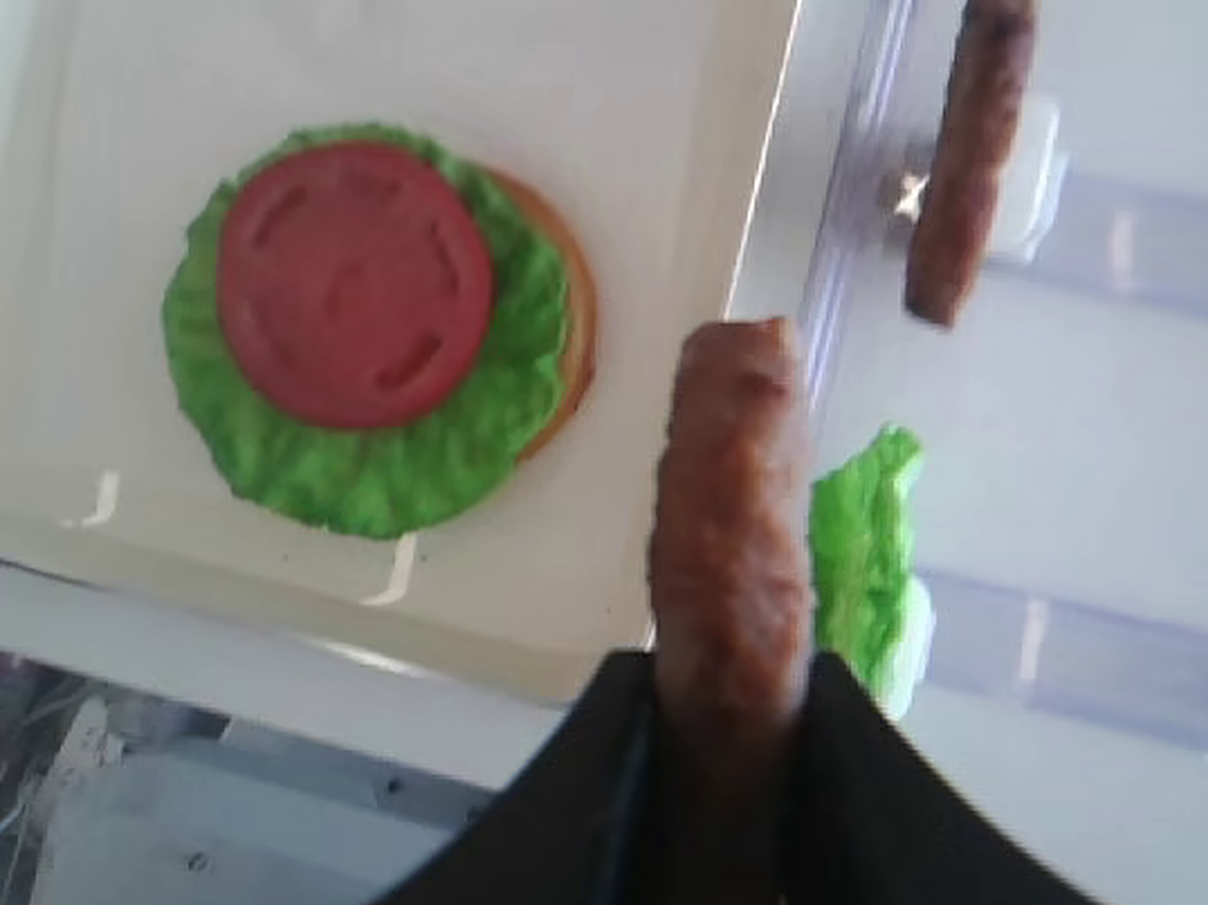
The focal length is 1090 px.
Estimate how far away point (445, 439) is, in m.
0.321
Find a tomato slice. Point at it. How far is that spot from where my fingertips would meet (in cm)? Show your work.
Where the fingertips would meet: at (721, 723), depth ≈ 12.2 cm
Tomato slice: at (355, 266), depth ≈ 31.2 cm
Ahead = object depth − fingertip depth = 31.2 − 12.2 = 19.0 cm
Right of the fingertips ≈ -10.4 cm
Down from the fingertips ≈ -9.1 cm
Total distance = √(ahead² + right² + down²) = √(19.0² + (-10.4)² + (-9.1)²) = 23.5 cm
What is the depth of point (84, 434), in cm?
35.8
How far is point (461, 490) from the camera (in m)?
0.320
